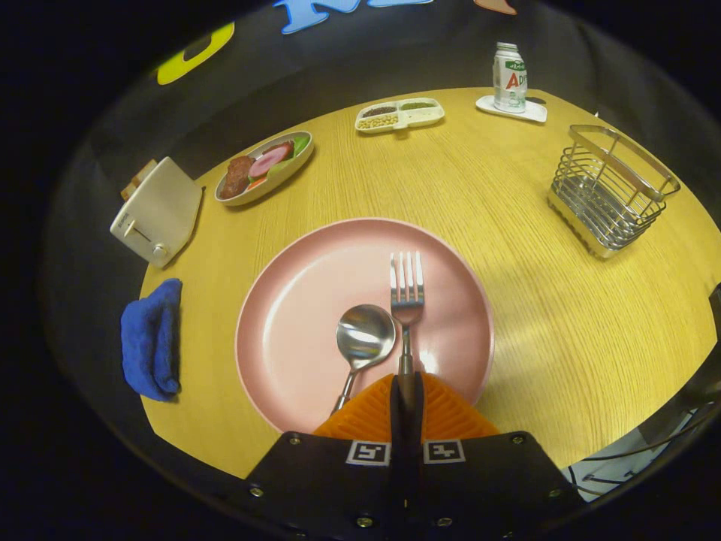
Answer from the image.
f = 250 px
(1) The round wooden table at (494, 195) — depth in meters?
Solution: 0.217 meters.
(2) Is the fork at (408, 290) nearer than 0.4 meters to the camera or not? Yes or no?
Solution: Yes.
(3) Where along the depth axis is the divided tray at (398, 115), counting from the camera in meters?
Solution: 0.356 meters.
